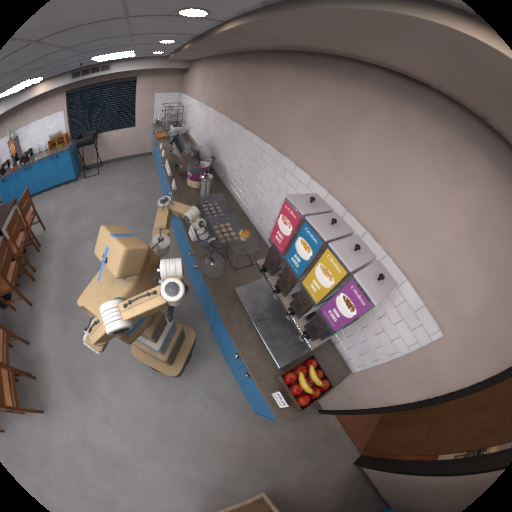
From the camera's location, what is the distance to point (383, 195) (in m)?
0.73

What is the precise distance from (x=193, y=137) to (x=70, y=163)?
3061mm

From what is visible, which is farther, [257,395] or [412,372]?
[257,395]

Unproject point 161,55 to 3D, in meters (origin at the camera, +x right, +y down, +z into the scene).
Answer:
(-1.637, -3.473, 1.862)

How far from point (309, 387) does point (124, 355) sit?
1.69 m

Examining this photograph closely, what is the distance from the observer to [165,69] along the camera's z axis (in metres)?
2.46

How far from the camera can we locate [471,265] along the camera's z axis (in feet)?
1.42

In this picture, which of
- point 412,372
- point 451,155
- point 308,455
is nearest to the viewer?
point 451,155

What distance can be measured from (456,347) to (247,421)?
1.73 m

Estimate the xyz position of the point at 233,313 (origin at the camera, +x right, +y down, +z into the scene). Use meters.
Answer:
(-0.142, 0.363, 1.211)

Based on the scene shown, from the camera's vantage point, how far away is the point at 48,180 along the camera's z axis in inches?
89.18

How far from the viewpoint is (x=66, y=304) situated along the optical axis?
59.33 inches

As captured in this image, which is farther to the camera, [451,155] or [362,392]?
[362,392]

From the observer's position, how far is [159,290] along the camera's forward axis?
484mm

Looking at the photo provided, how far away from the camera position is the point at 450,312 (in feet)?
1.73

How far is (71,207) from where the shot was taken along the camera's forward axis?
7.765ft

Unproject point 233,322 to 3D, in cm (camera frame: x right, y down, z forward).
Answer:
(-13.9, 41.1, 117.2)

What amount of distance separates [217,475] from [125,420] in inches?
37.88

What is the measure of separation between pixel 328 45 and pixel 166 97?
416.9 centimetres

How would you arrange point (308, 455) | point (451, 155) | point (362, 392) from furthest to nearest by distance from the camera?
1. point (308, 455)
2. point (362, 392)
3. point (451, 155)

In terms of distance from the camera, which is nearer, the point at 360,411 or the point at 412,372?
the point at 412,372

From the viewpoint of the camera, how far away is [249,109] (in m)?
1.38

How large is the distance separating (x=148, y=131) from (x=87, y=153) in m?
1.55
